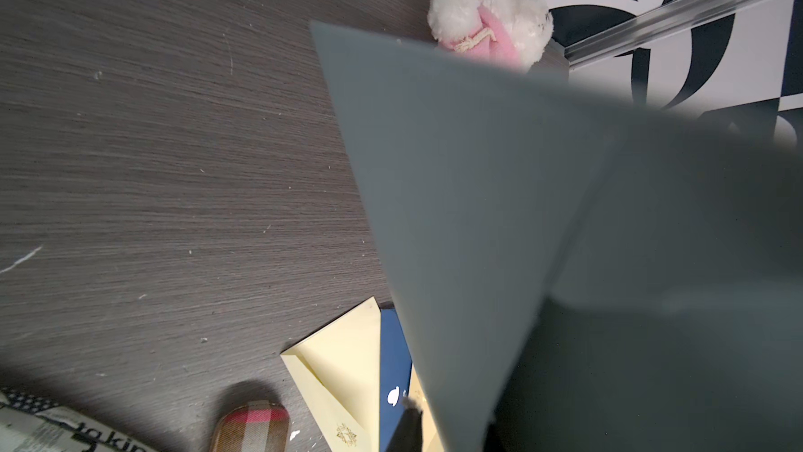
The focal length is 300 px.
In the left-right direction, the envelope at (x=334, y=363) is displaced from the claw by 115 mm left.
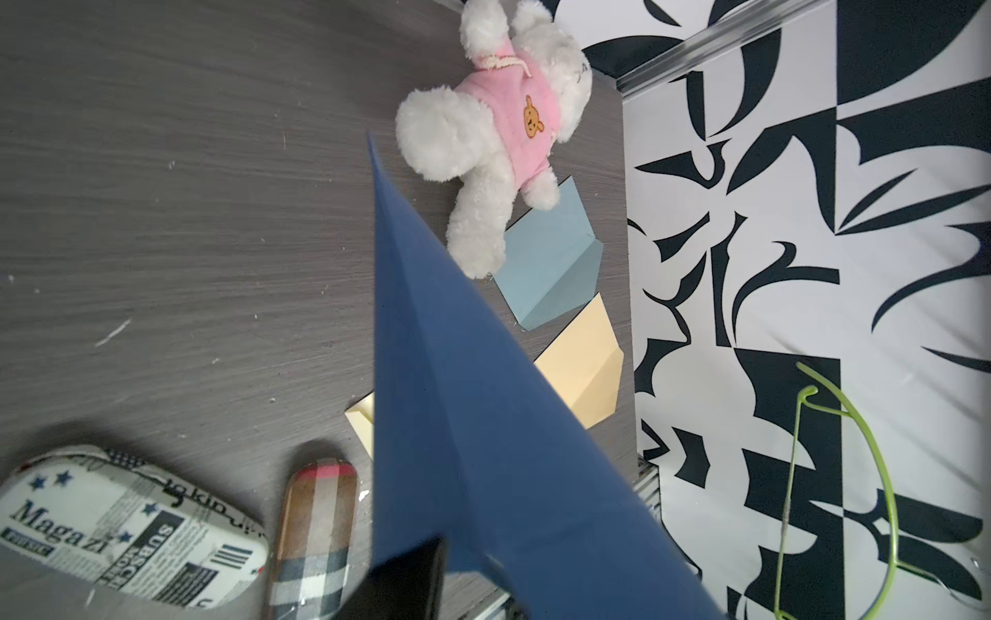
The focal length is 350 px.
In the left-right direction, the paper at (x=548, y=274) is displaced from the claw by 68 mm right.
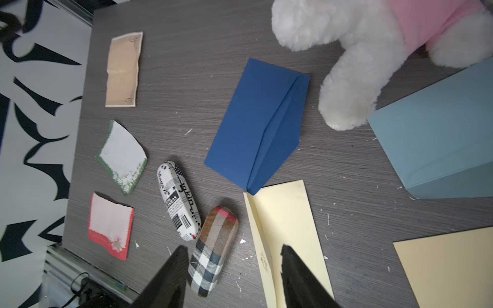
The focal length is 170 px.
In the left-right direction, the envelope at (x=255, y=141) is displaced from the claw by 32 mm right.
